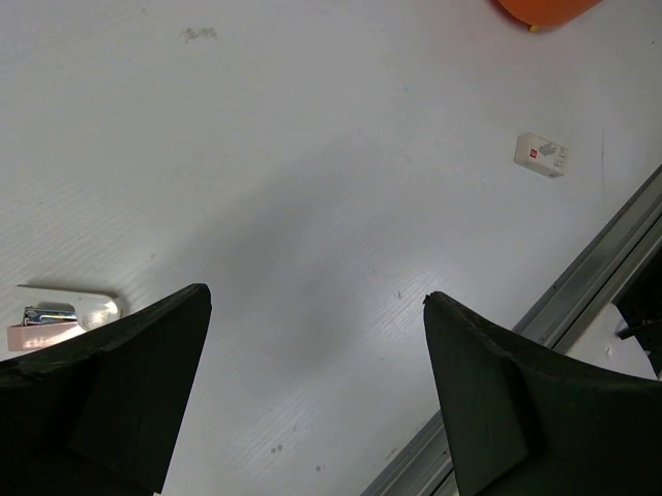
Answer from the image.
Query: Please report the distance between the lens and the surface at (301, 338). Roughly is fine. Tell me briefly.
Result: In this image, the depth of the surface at (301, 338) is roughly 33 centimetres.
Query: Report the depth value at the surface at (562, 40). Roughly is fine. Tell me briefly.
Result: Along the camera's viewing axis, the surface at (562, 40) is 46 centimetres out.
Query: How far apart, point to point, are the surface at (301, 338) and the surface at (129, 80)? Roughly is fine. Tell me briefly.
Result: The distance separating the surface at (301, 338) and the surface at (129, 80) is roughly 24 centimetres.
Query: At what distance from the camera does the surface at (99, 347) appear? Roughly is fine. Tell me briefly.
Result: The surface at (99, 347) is at a depth of 9 centimetres.
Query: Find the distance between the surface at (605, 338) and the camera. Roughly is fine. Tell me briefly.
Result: The surface at (605, 338) sits 44 centimetres from the camera.
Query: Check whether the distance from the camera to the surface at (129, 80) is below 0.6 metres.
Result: Yes
